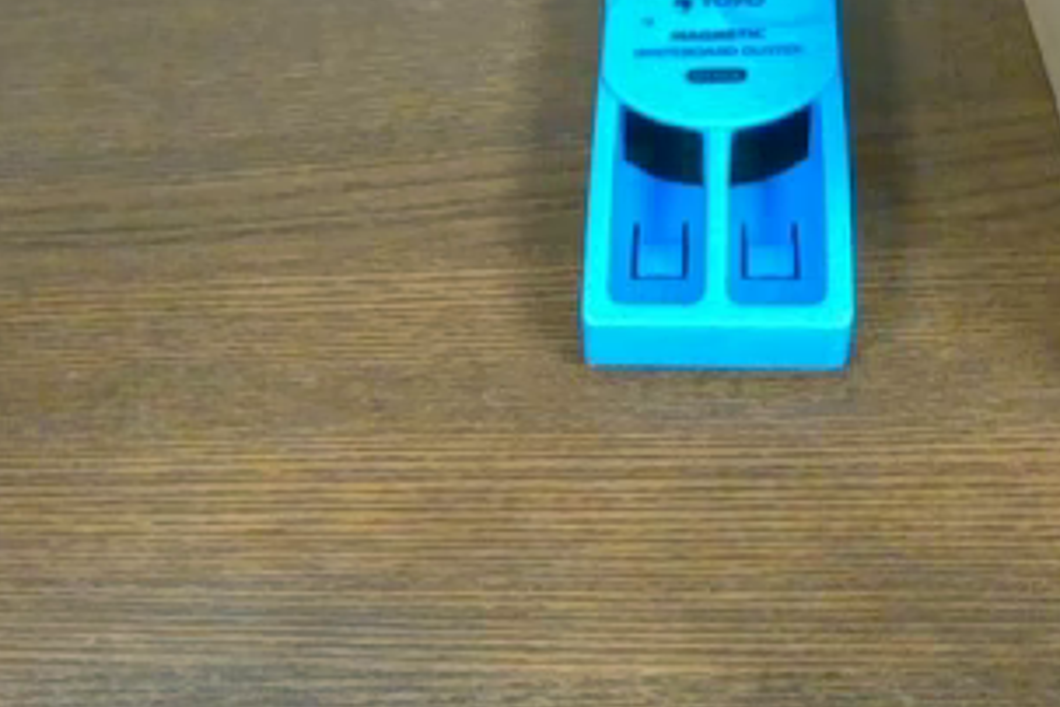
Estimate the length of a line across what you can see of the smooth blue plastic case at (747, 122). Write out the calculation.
Actual size: about 5.1 cm
Edge pixels: (596, 122), (844, 122)
Apparent size = 844 - 596 = 248 px
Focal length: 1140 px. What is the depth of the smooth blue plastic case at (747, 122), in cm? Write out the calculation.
Distance = focal length * actual size / apparent size = 1140 * 5.1 / 248 = 23.4 cm
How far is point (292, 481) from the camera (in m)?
0.237
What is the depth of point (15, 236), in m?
0.286
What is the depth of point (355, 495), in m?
0.233
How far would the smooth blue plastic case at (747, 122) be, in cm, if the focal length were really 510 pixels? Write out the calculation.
Distance = focal length * actual size / apparent size = 510 * 5.1 / 248 = 10.5 cm
